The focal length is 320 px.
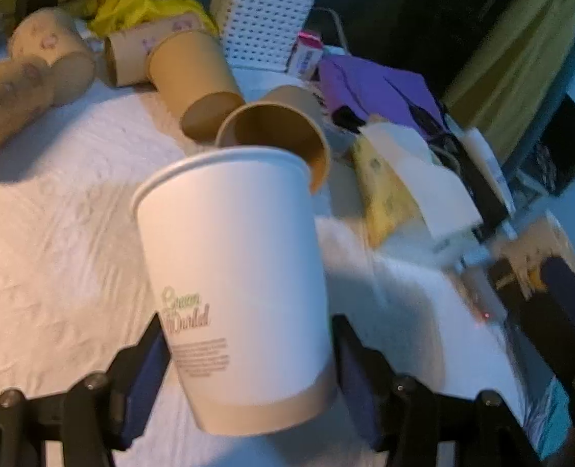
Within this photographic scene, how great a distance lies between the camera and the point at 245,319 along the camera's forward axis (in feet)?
0.279

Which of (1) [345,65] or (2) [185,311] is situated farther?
(1) [345,65]

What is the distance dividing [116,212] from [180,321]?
112 mm

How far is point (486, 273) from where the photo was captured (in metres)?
0.271

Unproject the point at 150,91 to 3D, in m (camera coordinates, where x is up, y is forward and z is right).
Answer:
(0.133, 0.247, -0.122)

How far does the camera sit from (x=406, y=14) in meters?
0.716

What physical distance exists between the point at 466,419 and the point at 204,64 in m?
0.251

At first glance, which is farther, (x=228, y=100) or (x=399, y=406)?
(x=228, y=100)

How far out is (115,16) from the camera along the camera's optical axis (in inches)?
8.76

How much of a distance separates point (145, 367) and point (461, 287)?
27.2cm

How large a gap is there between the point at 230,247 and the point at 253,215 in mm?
11

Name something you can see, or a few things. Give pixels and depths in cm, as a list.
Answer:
- white cup [235,291]: 8.6 cm

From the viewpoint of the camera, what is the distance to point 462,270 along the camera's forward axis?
0.252 metres

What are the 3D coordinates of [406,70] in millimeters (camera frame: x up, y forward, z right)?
(488, 805, 372)

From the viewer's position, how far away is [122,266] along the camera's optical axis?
0.150 m

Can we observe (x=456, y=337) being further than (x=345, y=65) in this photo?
No

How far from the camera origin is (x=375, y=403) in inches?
2.81

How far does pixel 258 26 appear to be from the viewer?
0.977 feet
